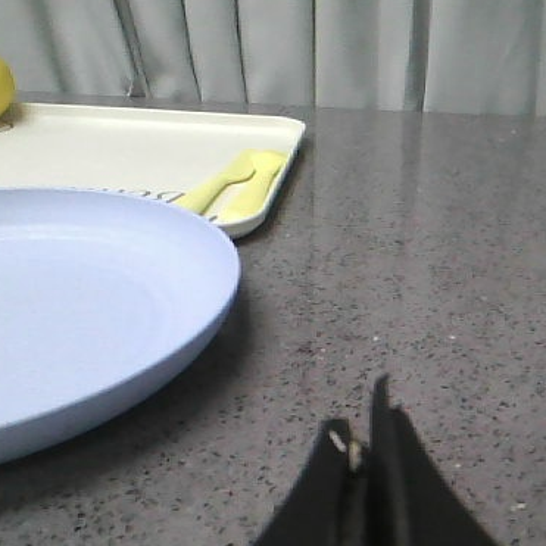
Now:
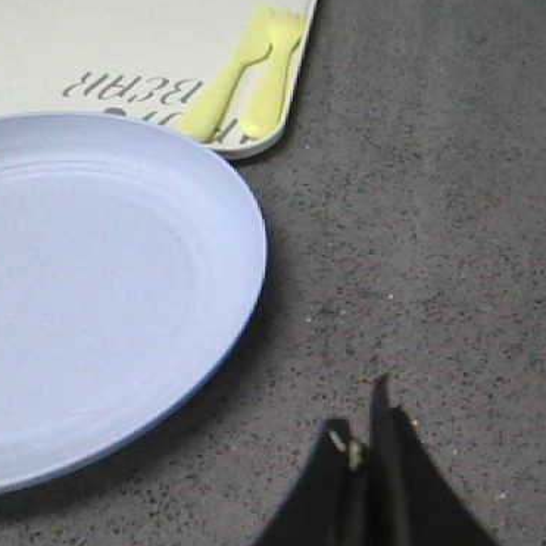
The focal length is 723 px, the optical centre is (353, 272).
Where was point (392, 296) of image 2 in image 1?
[377, 338]
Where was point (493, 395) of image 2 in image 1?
[498, 417]
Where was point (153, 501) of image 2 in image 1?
[82, 515]
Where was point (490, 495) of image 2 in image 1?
[505, 506]
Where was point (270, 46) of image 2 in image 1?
[253, 171]
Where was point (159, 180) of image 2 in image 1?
[131, 245]
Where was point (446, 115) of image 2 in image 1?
[426, 216]
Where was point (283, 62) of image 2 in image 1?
[265, 180]
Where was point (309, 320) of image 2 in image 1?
[285, 357]
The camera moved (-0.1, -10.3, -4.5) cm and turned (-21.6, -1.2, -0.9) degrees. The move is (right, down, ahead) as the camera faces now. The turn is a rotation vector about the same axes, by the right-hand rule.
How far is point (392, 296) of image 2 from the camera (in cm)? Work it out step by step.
Match in image 1: (377, 338)
Lens distortion: small
Without the rotation = (377, 338) rotated by (21.6, 1.2, 0.9) degrees = (395, 60)
Parallax in y = 60 - 296 = -236 px
Pixels from centre = 60 - 272 = -212 px
Depth = (focal length * move down - pixels from centre * move ahead) / parallax = (723 * (-10.3) - (-212) * (-4.5)) / (-236) = (-7446.9 - 954) / (-236) = -8400.9 / (-236) = 35.6 cm
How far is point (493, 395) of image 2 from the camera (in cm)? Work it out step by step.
Match in image 1: (498, 417)
Lens distortion: small
Without the rotation = (498, 417) rotated by (21.6, 1.2, 0.9) degrees = (513, 144)
Parallax in y = 144 - 395 = -251 px
Pixels from centre = 144 - 272 = -128 px
Depth = (focal length * move down - pixels from centre * move ahead) / parallax = (723 * (-10.3) - (-128) * (-4.5)) / (-251) = (-7446.9 - 576) / (-251) = -8022.9 / (-251) = 32.0 cm
